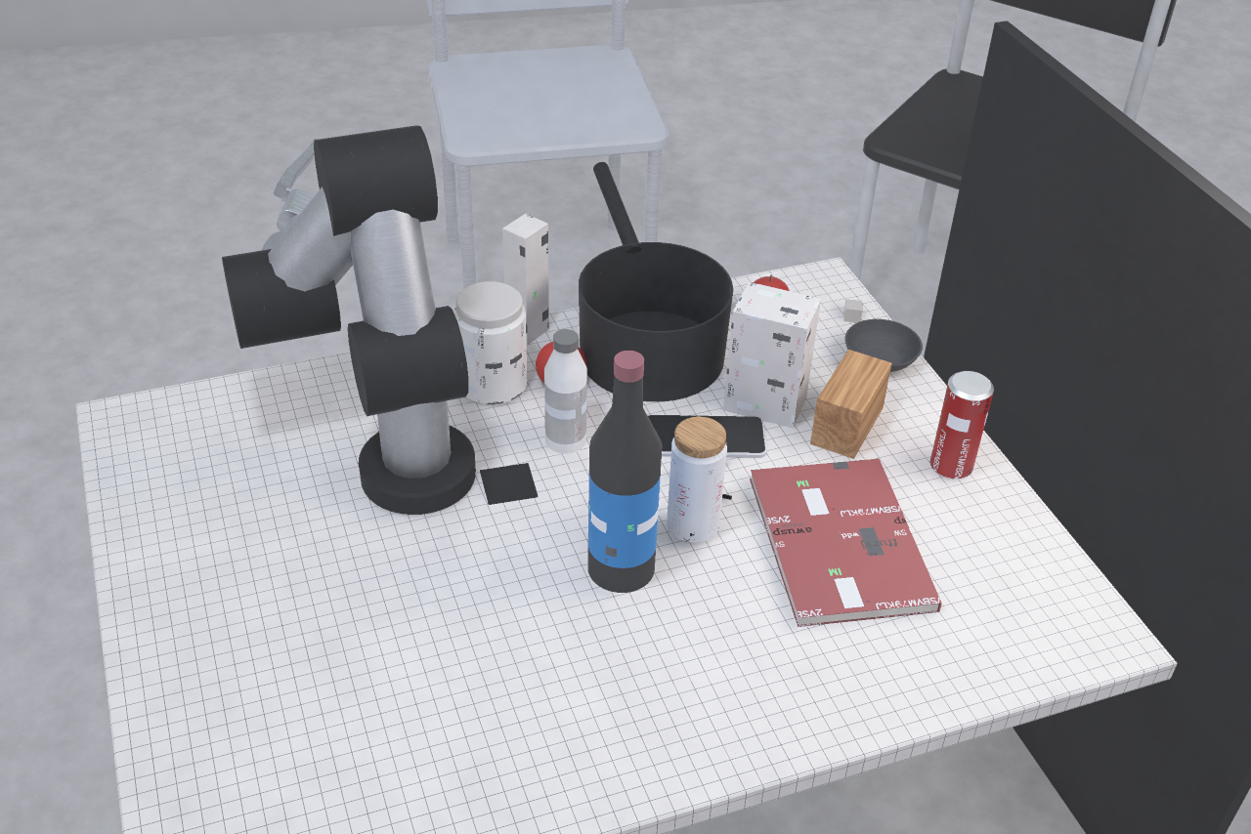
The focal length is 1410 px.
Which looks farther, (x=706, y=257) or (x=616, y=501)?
(x=706, y=257)

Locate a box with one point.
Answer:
(529, 270)

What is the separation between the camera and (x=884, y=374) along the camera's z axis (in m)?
1.75

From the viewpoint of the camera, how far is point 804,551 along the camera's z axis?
160.2 cm

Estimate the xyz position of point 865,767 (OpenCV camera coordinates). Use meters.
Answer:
(0.242, 0.354, 1.423)

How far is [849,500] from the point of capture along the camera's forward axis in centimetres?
166.7

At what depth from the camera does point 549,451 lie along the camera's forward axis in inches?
68.50

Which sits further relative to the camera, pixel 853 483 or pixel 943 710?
pixel 853 483

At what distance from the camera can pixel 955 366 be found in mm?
2211

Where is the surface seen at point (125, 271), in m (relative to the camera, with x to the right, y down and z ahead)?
(-1.118, -0.325, 3.155)

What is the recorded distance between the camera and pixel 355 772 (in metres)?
1.38

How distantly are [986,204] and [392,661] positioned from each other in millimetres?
1098

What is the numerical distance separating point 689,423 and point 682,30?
2.83 m

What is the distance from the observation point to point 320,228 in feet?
5.02

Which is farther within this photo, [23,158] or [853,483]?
[23,158]

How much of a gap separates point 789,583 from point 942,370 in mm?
803

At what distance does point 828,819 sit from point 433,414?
0.97 m

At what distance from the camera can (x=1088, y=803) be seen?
6.905 feet
